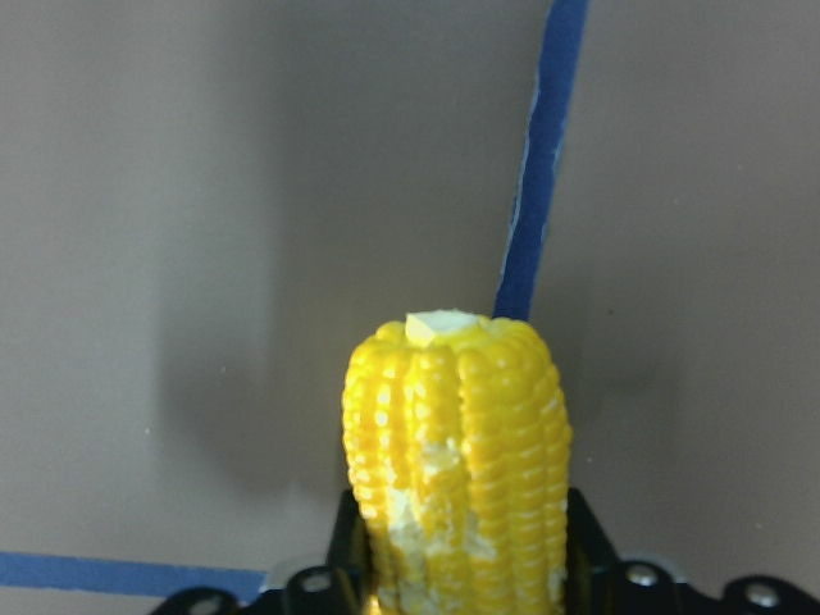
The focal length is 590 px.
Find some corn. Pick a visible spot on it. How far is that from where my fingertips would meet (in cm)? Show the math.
Where the fingertips would meet: at (459, 522), depth ≈ 16.0 cm
Corn: at (459, 432), depth ≈ 12.0 cm
Forward = object depth - fingertip depth = 12.0 - 16.0 = -4.0 cm
Right of the fingertips ≈ -0.3 cm
Down from the fingertips ≈ -3.3 cm
Distance = √(forward² + right² + down²) = √((-4.0)² + (-0.3)² + (-3.3)²) = 5.2 cm
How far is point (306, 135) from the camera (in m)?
0.149
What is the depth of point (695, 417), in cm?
17.4
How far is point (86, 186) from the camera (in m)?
0.145
